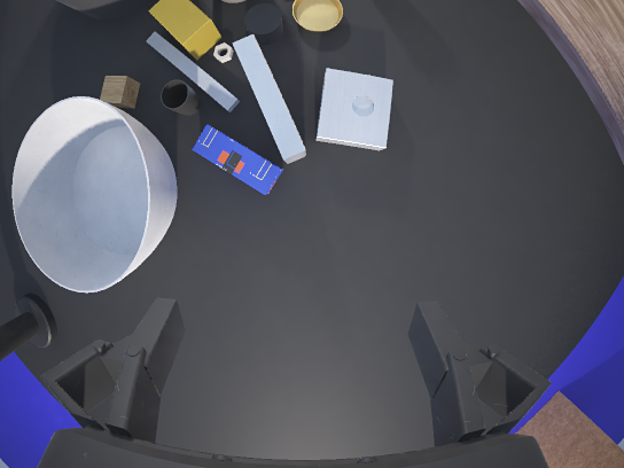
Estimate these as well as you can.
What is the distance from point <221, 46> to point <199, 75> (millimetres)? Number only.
42
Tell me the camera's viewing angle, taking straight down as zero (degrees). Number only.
10
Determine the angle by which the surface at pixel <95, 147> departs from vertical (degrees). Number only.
89
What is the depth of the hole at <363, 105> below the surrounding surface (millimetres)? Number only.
4
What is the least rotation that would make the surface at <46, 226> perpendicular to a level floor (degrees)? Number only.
8
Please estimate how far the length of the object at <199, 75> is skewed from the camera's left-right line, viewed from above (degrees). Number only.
42
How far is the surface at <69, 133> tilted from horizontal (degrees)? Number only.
79
